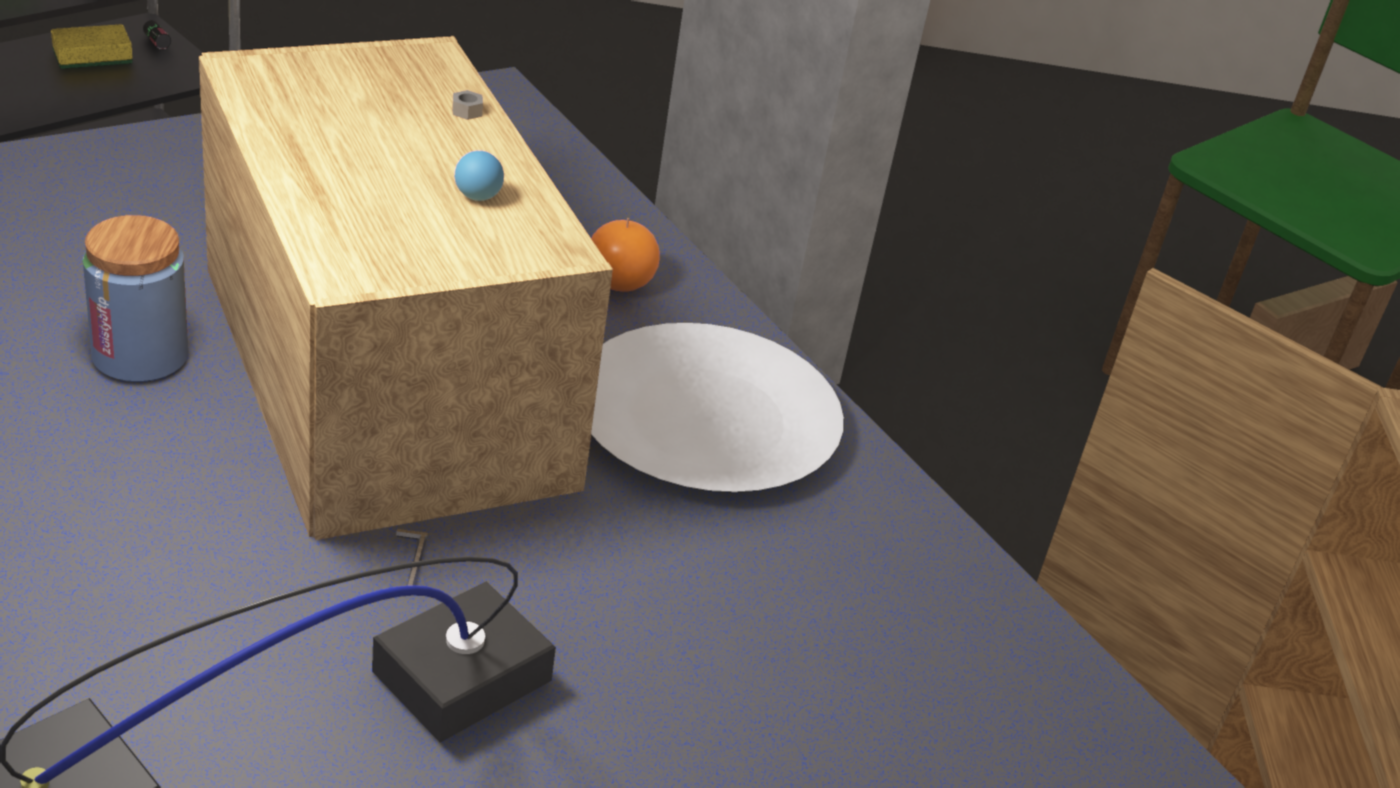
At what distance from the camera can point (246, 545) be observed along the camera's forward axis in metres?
1.347

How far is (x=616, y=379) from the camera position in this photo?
1.570 meters

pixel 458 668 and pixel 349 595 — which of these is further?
pixel 349 595

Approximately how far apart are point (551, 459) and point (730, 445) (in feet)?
0.611

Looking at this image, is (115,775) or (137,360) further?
(137,360)

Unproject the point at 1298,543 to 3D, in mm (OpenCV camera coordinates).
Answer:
(743, 186, 2121)

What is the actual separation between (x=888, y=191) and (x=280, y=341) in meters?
2.489

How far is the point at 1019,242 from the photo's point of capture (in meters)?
3.600

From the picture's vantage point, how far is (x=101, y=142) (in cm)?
178.9

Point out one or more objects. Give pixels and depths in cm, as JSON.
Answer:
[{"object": "plate", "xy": [713, 407], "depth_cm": 156.7}, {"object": "hex key", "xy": [418, 552], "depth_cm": 136.0}]

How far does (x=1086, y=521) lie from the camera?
2332 mm

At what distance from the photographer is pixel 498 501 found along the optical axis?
142.1 cm

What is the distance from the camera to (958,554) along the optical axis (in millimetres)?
1458

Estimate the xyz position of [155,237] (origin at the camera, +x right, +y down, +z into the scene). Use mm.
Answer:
(-460, -132, 1443)

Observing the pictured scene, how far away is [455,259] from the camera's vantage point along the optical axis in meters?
1.301

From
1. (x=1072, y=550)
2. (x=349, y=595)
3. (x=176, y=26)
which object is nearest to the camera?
(x=349, y=595)

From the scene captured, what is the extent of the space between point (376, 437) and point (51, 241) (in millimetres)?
516

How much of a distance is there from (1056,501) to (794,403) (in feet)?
4.754
